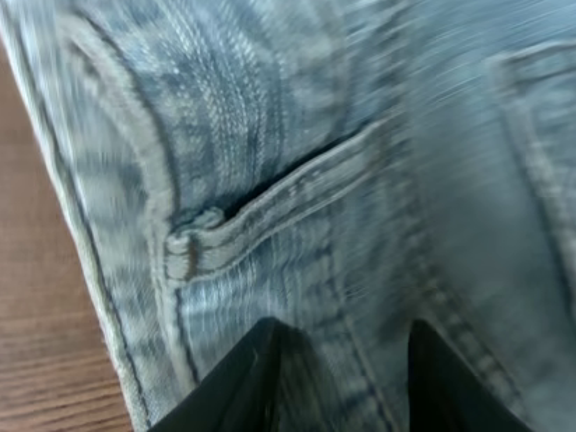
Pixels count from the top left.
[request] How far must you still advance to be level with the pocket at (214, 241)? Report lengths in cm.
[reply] 3.2 cm
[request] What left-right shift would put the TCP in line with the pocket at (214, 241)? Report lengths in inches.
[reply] Left 1.4 in
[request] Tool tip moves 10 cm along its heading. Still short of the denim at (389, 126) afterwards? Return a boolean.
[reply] False
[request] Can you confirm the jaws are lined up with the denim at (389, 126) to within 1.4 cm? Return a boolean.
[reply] False
